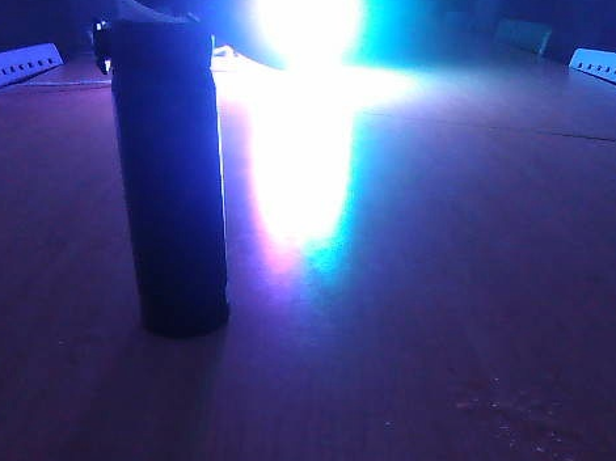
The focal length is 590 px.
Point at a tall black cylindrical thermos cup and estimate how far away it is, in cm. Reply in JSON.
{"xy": [164, 88], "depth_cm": 34.2}
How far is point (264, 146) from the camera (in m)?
0.927
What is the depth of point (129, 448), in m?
0.333
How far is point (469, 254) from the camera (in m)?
0.566
